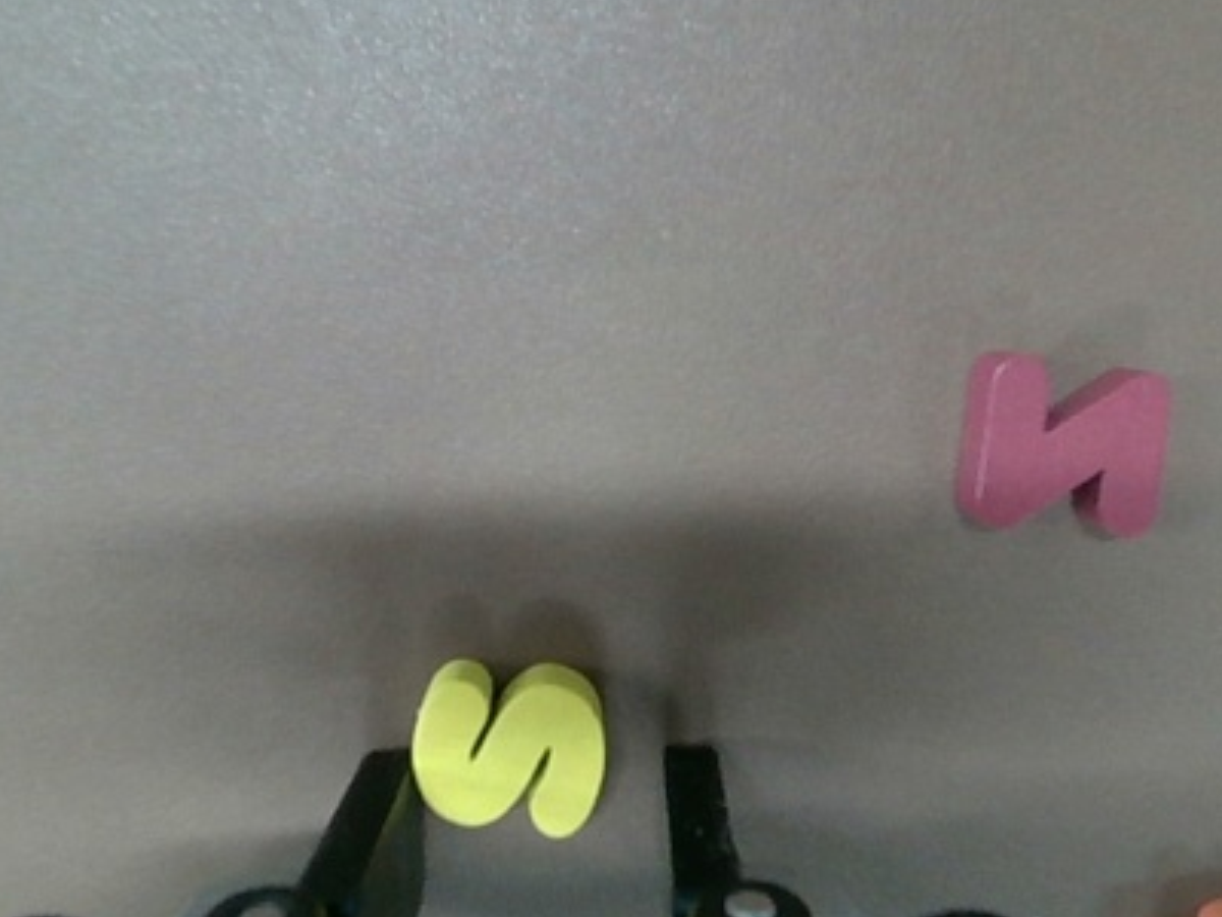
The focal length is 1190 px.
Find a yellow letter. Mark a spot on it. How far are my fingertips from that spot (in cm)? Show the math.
Where the fingertips would meet: at (540, 815), depth ≈ 16.4 cm
Yellow letter: at (471, 774), depth ≈ 14.8 cm
Forward = object depth - fingertip depth = 14.8 - 16.4 = -1.6 cm
Right of the fingertips ≈ -0.7 cm
Down from the fingertips ≈ -1.1 cm
Total distance = √(forward² + right² + down²) = √((-1.6)² + (-0.7)² + (-1.1)²) = 2.1 cm
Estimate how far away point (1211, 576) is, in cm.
16.3
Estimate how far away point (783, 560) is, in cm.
15.8
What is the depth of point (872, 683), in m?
0.160
